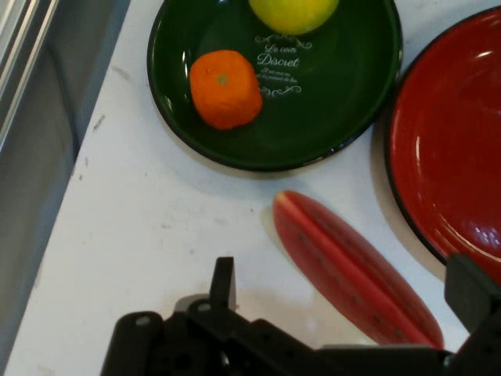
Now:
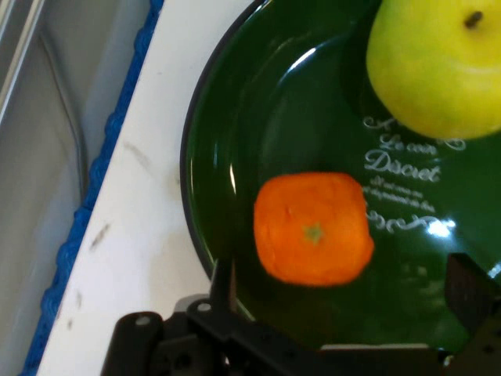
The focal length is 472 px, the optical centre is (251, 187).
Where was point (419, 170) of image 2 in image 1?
[287, 61]
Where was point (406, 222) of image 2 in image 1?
[282, 91]
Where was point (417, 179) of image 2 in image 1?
[286, 66]
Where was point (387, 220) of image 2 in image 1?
[271, 91]
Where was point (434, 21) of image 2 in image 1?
out of view
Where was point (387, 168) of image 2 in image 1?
[269, 62]
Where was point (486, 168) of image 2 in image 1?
[324, 56]
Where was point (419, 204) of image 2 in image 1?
[289, 80]
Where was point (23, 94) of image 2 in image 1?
[34, 88]
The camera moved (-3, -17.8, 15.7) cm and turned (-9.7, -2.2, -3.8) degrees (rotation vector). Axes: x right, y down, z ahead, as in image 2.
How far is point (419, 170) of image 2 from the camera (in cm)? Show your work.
In image 1: (287, 61)
Lens distortion: small
With the camera's turn undone = (287, 61) rotated by (9.7, 2.2, 3.8) degrees = (320, -27)
Disparity in y = -27 - 170 = -197 px
Pixels from centre = -27 - 187 = -214 px
Depth = (focal length * move down - pixels from centre * move ahead) / disparity = (472 * (-17.8) - (-214) * 15.7) / (-197) = (-8401.6 - (-3359.8)) / (-197) = -5041.8 / (-197) = 25.6 cm
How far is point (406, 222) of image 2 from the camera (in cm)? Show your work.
In image 1: (282, 91)
Lens distortion: small
With the camera's turn undone = (282, 91) rotated by (9.7, 2.2, 3.8) degrees = (312, 7)
Disparity in y = 7 - 222 = -215 px
Pixels from centre = 7 - 187 = -180 px
Depth = (focal length * move down - pixels from centre * move ahead) / disparity = (472 * (-17.8) - (-180) * 15.7) / (-215) = (-8401.6 - (-2826)) / (-215) = -5575.6 / (-215) = 25.9 cm
